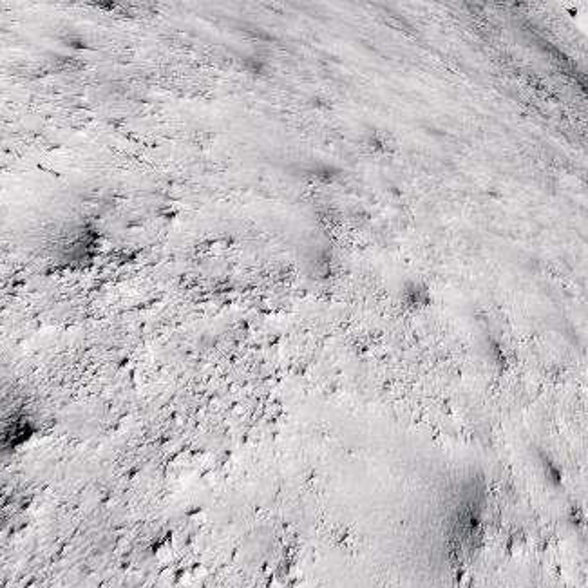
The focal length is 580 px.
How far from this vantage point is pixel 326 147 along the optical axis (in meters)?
7.47

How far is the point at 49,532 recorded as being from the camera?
2.75 meters

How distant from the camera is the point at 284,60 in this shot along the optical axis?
30.2ft

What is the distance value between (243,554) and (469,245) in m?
5.80

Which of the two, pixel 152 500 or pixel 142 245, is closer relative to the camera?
pixel 152 500

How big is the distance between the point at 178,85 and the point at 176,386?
393 centimetres

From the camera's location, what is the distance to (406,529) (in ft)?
12.3

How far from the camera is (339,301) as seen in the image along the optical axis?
16.7 ft

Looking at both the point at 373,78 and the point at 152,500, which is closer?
the point at 152,500

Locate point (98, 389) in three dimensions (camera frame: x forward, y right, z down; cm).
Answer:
(332, -99, 47)

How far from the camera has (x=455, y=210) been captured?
8552 mm

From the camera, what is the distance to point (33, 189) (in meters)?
4.08

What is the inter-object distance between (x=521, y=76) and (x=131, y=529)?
168 feet

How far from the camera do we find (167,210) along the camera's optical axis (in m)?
4.70

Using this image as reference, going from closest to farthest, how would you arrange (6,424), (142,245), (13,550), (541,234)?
(13,550) → (6,424) → (142,245) → (541,234)

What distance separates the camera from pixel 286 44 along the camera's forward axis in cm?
998

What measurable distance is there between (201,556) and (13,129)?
10.5 ft

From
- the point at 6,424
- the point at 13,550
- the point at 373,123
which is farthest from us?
the point at 373,123

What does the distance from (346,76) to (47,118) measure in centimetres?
728

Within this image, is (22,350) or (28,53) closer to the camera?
(22,350)

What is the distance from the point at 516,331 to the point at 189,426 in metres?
4.55

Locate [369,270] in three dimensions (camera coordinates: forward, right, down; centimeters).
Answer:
(578, 79, -26)

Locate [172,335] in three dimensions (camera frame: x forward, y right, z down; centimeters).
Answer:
(384, -73, 23)
